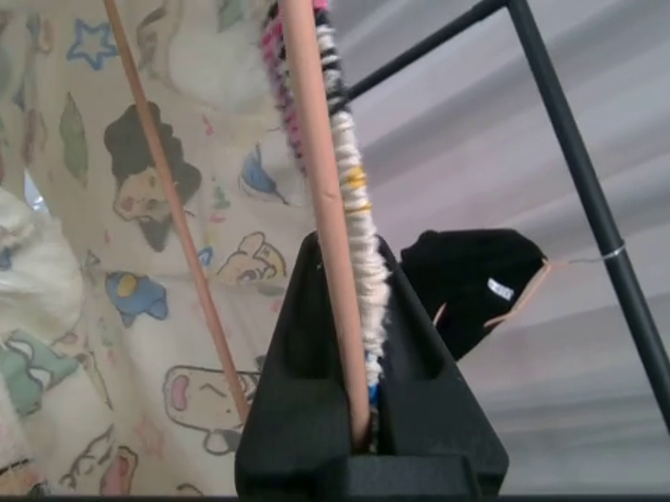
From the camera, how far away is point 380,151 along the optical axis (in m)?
1.472

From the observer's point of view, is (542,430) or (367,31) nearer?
(542,430)

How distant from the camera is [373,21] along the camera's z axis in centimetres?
149.2

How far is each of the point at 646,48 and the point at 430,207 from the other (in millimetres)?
618

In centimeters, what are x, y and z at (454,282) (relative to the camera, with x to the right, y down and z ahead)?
(16.9, 4.5, 65.4)

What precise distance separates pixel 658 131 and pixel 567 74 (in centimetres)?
24.1

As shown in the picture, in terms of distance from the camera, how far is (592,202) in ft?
1.841

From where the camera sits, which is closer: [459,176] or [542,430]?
[542,430]

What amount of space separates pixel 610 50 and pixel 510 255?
0.749 m

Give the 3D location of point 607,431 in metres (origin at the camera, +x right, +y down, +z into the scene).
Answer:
(0.602, 0.400, 1.025)

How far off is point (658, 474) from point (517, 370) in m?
0.330

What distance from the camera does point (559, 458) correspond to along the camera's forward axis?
1089 mm

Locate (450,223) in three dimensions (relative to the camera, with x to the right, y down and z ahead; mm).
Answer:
(331, -79, 1324)

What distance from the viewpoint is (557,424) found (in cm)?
109.3

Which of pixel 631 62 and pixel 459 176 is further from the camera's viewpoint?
pixel 459 176

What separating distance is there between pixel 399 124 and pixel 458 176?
260 millimetres

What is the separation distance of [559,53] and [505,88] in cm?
14.3

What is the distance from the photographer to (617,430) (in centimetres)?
101.5

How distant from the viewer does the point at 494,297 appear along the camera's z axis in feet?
1.997

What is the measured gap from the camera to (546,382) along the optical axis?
1.113m

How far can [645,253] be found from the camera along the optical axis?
3.315 ft
